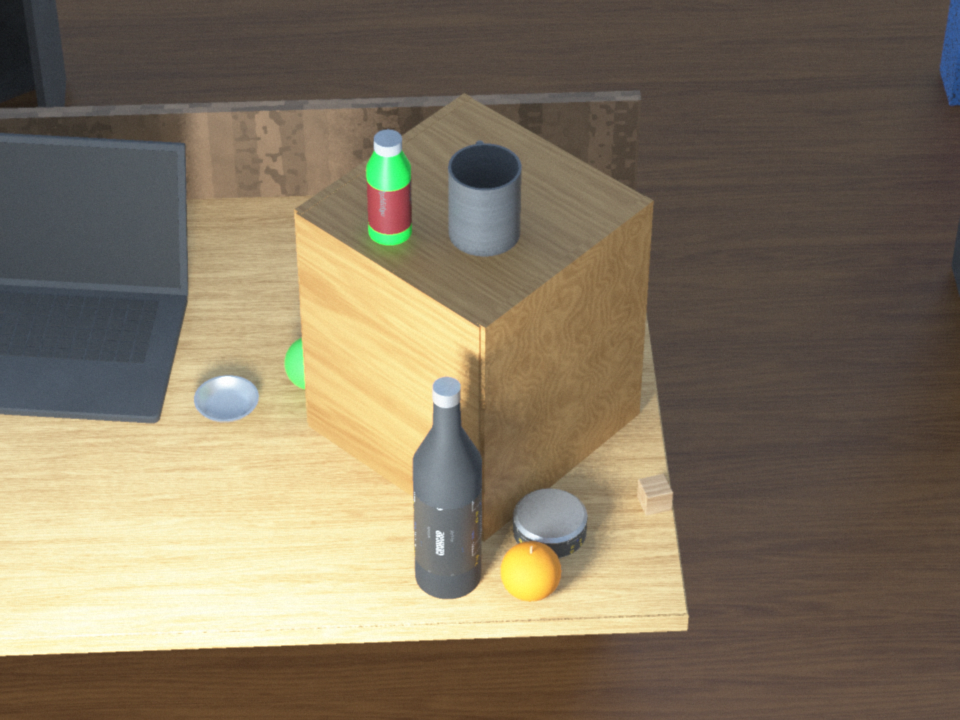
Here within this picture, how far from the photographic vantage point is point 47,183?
3.239 m

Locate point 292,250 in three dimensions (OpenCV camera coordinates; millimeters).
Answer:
(-242, -141, 3371)

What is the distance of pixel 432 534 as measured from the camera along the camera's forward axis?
9.434ft

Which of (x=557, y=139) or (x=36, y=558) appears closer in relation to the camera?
(x=36, y=558)

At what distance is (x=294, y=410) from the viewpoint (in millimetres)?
3162

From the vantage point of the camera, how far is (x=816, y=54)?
503.0 centimetres

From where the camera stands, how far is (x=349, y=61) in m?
5.010

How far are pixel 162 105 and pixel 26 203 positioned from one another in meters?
0.229

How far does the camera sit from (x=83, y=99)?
4.924 meters

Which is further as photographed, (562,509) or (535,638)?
(535,638)

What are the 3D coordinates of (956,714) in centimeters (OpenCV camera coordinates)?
(70.9, 52.7, 387.9)

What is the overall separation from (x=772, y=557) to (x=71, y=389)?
1.363 metres

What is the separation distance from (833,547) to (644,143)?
1032mm

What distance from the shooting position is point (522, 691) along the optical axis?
3908mm

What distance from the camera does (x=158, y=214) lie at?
3.246m

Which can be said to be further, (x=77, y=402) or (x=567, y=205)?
(x=77, y=402)

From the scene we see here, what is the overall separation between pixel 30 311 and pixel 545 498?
723 millimetres

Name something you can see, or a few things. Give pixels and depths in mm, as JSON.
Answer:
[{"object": "bottle", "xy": [447, 501], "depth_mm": 2833}, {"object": "cube", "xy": [654, 494], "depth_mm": 3021}]
